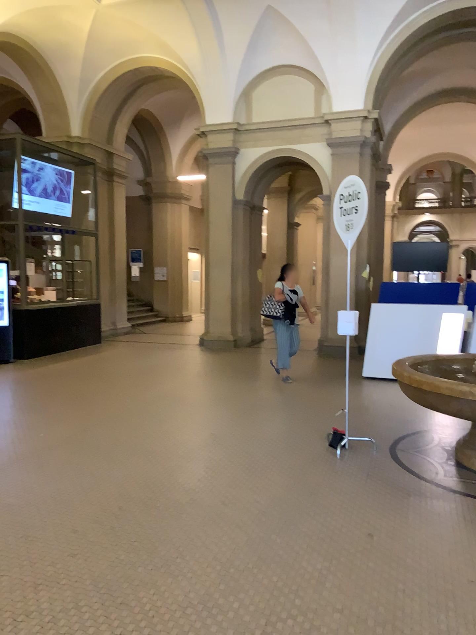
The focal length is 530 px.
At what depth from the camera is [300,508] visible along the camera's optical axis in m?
3.52

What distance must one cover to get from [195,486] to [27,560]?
130cm

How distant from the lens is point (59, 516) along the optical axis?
11.1ft

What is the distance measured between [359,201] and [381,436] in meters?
2.15

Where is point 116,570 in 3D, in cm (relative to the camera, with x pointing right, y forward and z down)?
(-64, 279, 138)

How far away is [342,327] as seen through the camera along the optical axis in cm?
463

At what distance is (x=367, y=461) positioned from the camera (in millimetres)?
4336

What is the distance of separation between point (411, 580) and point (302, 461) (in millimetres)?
1678

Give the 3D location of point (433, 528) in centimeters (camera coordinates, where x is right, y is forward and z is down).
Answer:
(123, 328, 136)

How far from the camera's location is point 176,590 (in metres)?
2.63

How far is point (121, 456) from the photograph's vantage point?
4449 millimetres

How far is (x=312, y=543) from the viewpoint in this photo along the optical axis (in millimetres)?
3088

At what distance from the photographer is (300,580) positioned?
107 inches

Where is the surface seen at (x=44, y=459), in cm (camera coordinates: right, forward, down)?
(-159, 435, 122)

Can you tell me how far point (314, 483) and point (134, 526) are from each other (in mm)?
1386

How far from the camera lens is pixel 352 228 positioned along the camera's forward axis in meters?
4.65

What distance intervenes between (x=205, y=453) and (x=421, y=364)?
1.97m
